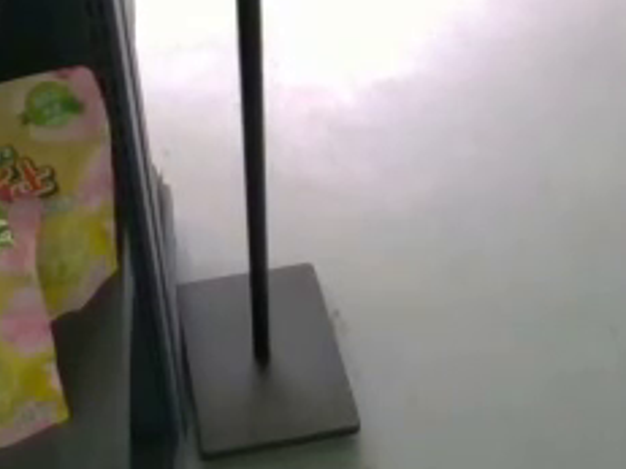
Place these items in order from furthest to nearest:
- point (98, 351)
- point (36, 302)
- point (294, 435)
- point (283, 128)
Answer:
point (283, 128)
point (294, 435)
point (98, 351)
point (36, 302)

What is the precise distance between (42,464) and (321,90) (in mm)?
1134

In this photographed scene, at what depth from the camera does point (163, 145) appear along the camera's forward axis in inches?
61.12

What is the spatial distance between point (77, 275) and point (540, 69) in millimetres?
1275

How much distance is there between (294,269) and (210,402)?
0.810ft

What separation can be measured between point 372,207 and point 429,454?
43.2 centimetres

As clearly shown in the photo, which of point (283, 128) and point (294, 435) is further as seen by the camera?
point (283, 128)

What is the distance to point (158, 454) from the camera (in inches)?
40.85

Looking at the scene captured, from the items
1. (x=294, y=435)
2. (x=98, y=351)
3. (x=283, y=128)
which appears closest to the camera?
(x=98, y=351)

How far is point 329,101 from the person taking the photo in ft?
5.382

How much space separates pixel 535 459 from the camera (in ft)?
4.091

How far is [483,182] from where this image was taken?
1550 mm

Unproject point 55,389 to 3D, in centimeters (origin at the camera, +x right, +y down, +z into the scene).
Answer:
(-18.2, 11.0, 62.1)

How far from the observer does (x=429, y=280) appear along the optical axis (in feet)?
4.640

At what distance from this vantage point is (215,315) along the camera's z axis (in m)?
1.259

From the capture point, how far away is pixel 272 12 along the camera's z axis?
1.782 metres

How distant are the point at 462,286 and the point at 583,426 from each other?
0.269m

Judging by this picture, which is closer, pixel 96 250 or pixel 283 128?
pixel 96 250

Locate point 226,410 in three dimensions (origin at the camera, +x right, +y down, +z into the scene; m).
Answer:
(-0.115, 0.232, 1.175)

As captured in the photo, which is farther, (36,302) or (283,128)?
(283,128)

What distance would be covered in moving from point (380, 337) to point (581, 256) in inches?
14.62

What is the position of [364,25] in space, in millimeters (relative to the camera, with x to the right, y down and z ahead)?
(99, -410, 1782)

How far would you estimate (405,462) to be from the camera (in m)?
1.223
